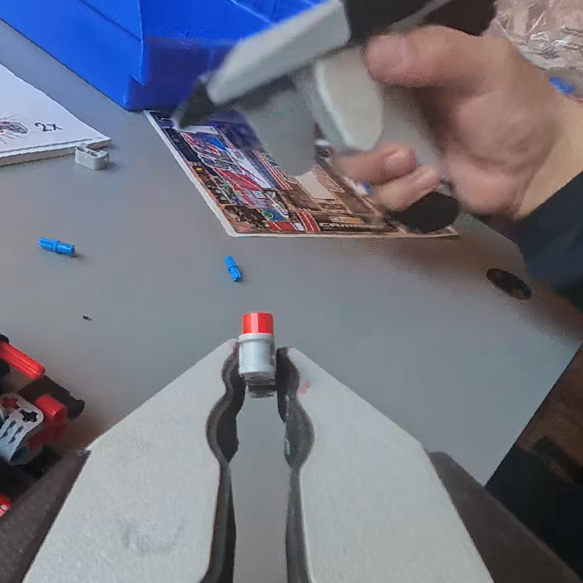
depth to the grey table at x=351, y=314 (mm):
304
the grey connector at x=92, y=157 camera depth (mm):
332
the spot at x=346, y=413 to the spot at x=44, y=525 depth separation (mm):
29
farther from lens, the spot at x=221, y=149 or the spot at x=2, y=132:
spot at x=221, y=149
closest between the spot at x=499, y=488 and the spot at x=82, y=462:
spot at x=82, y=462
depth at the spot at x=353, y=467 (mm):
88
